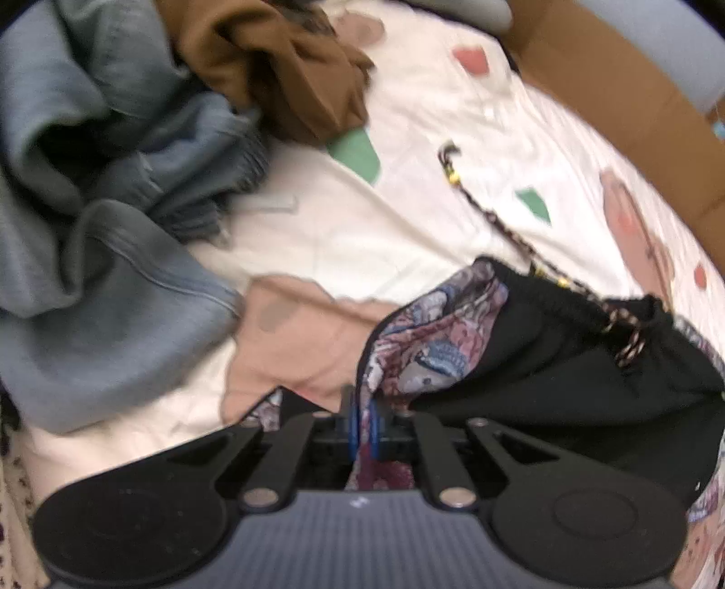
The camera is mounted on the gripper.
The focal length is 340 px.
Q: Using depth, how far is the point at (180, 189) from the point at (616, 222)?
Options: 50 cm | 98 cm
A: 50 cm
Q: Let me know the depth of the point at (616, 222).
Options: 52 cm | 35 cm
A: 35 cm
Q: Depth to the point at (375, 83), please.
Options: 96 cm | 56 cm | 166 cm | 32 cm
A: 32 cm
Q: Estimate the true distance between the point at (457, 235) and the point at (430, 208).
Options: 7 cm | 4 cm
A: 4 cm
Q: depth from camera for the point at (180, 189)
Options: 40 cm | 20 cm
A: 20 cm
